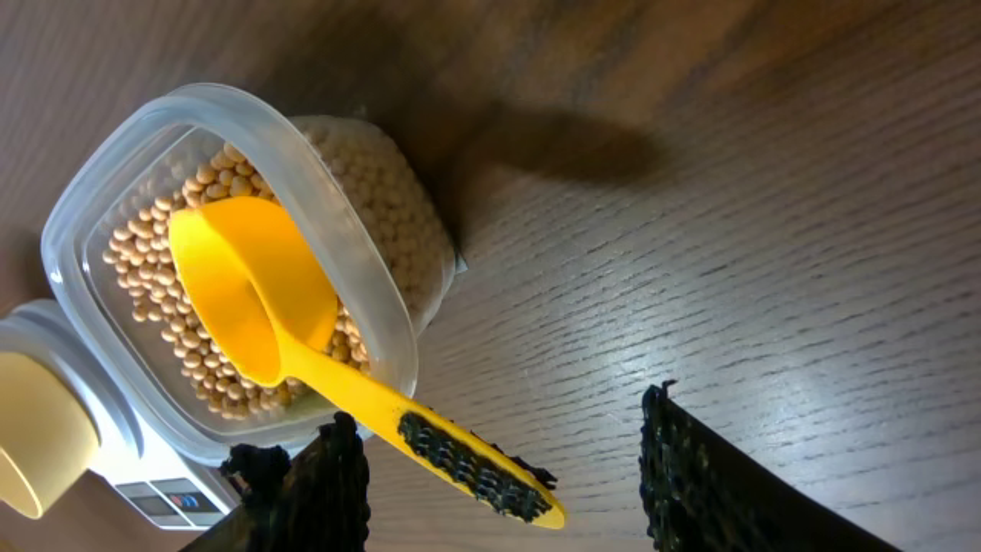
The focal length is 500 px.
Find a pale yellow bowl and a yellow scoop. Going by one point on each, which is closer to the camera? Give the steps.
Pale yellow bowl: pixel (49, 439), depth ≈ 31.3 cm
Yellow scoop: pixel (253, 278), depth ≈ 14.5 cm
Depths: 14.5 < 31.3
Closer: yellow scoop
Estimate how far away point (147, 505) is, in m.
0.43
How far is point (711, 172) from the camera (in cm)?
15.0
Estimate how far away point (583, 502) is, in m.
0.23
